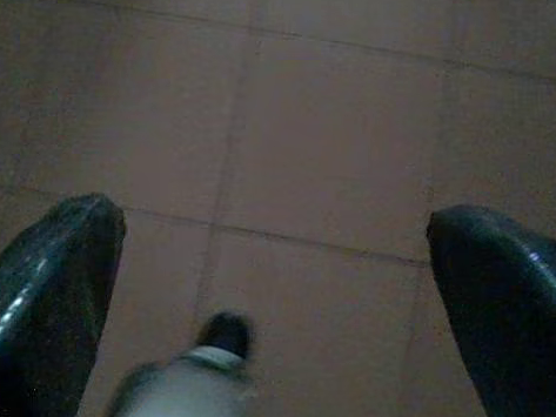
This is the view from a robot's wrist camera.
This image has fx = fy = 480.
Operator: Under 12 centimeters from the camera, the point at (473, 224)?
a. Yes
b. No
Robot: a
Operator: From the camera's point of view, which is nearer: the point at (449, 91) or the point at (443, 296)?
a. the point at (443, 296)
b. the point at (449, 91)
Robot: a
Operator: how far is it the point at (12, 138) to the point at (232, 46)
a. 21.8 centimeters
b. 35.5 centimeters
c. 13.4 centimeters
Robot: b
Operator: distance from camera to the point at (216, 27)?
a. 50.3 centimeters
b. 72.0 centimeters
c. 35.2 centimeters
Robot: b
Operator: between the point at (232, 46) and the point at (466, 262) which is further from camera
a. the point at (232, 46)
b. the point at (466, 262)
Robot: a
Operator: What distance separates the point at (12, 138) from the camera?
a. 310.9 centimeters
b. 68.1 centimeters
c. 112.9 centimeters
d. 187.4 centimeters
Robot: b
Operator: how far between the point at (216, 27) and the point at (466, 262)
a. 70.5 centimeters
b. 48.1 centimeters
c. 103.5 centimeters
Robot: a
